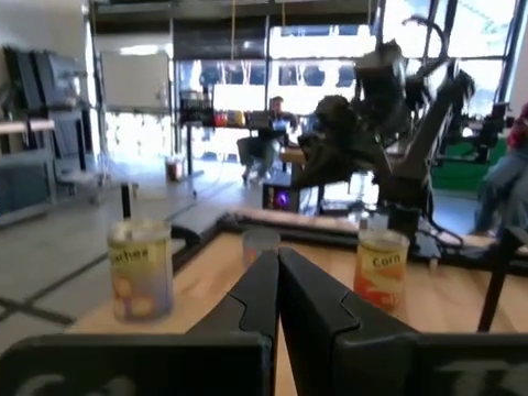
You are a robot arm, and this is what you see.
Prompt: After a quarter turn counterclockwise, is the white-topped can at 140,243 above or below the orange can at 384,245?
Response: below

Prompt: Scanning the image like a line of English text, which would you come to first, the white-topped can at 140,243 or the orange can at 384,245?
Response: the white-topped can

